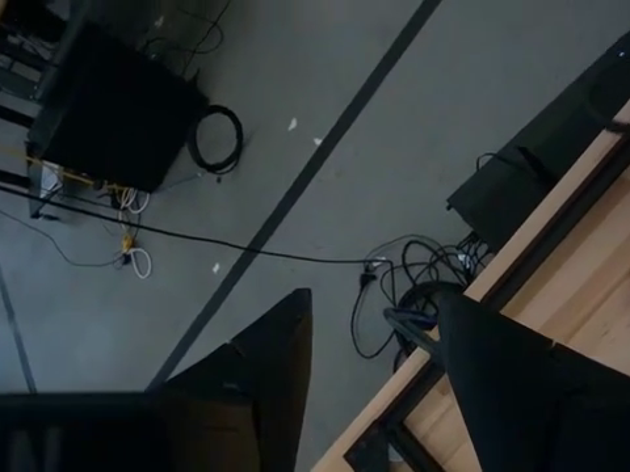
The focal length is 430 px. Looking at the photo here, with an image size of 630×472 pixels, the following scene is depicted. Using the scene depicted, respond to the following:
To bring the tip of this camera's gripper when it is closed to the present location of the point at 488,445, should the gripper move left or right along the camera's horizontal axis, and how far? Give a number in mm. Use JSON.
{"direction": "right", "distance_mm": 17}

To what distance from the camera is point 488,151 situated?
53.64 inches

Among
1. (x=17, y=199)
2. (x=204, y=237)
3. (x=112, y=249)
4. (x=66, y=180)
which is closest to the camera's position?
(x=204, y=237)

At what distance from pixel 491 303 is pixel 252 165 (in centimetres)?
162.4

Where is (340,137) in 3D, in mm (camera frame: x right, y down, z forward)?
(105, -399, 1712)

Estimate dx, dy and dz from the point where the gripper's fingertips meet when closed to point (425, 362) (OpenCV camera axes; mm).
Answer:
(108, 121, 356)

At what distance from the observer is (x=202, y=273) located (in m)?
1.99

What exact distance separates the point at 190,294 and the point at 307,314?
201.0 centimetres

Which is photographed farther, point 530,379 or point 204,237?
point 204,237

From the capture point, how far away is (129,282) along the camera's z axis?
2.28 meters

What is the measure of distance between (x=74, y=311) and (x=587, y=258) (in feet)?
8.94

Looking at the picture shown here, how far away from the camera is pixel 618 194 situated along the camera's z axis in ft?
1.33

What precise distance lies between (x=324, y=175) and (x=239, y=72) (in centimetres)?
82.1

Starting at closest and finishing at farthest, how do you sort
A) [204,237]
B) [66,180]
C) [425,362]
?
[425,362], [204,237], [66,180]

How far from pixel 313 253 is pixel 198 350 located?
708 millimetres

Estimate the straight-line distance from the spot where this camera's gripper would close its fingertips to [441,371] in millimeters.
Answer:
392

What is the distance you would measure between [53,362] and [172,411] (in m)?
3.00

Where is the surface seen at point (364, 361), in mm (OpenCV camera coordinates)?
(170, 430, 1445)

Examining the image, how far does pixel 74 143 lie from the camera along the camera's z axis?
74.08 inches

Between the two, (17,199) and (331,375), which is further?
(17,199)

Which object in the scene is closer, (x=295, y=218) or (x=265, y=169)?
(x=295, y=218)

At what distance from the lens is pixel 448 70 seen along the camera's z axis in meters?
1.51

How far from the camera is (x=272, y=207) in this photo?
1836 mm

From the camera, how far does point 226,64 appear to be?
2.21m

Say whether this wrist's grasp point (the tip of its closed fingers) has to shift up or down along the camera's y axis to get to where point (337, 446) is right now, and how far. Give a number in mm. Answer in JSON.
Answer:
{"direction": "down", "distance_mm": 231}

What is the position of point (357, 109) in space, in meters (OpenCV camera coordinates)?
(0.172, -0.506, 1.696)

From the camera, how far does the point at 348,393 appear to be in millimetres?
1454
